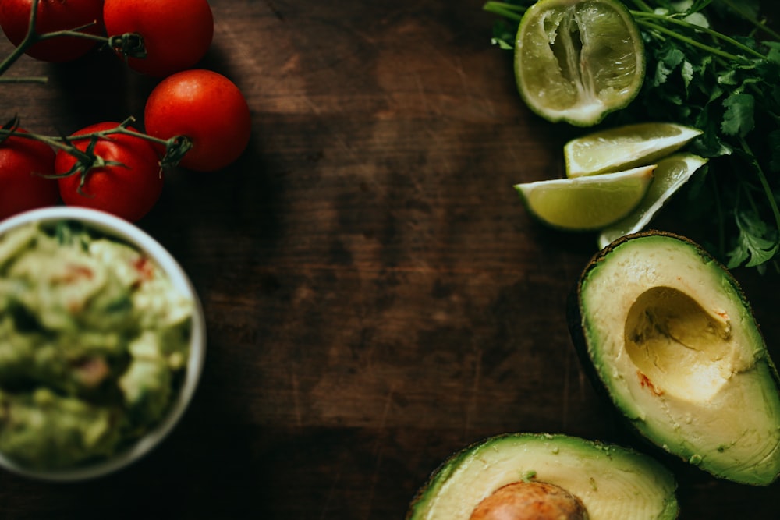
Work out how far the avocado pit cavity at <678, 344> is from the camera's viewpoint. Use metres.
0.400 metres.
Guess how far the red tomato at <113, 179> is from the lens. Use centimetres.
36.7 centimetres.
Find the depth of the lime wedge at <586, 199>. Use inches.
15.9 inches.
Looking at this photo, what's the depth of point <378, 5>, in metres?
0.417 metres.
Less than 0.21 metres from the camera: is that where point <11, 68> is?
Nope.
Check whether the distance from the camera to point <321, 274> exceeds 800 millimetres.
Nope.
